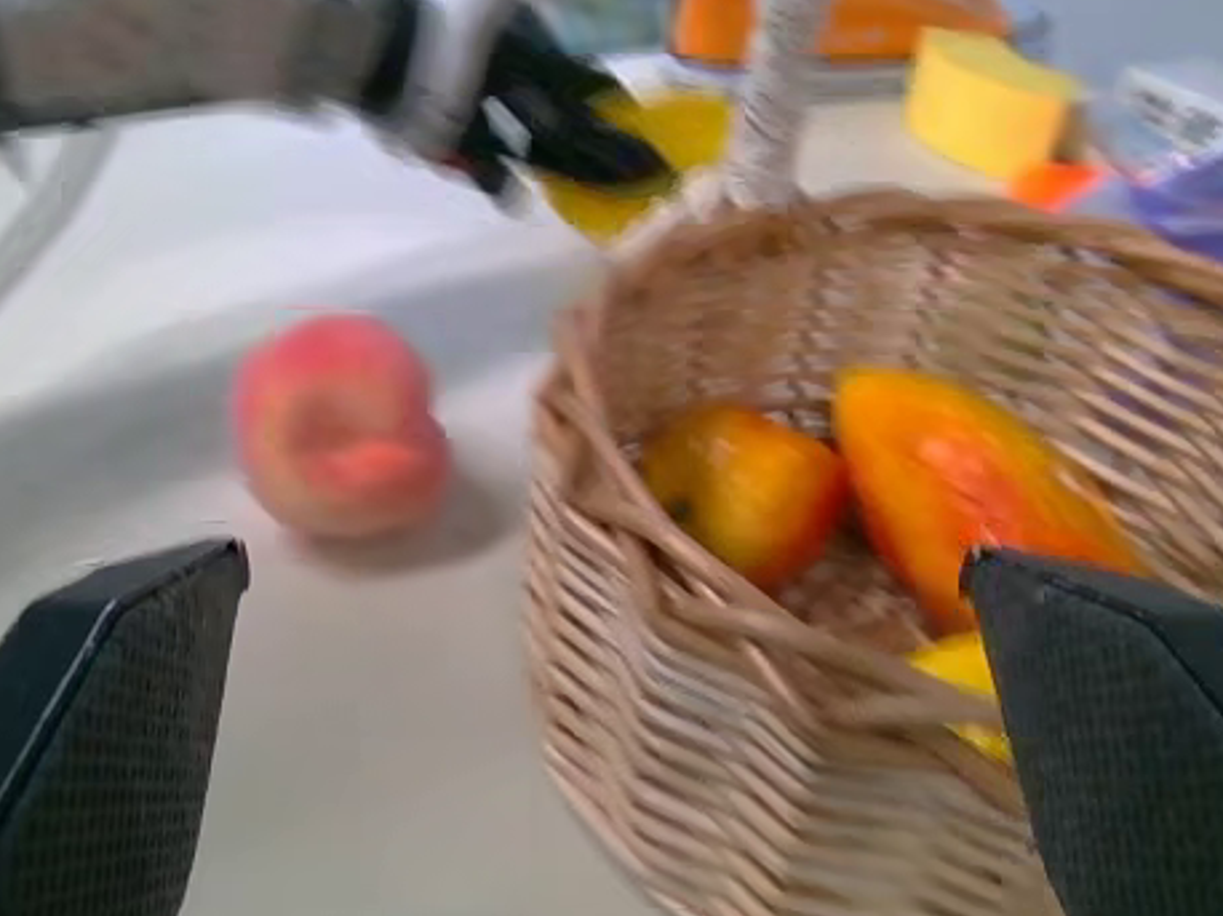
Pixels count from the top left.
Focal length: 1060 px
Distance (the peach seen at (340, 425), the basket seen at (826, 762))	0.17 metres
front-most of the peach seen at (340, 425), the basket seen at (826, 762)	the basket
grip width for the peach seen at (340, 425)	0.06 metres
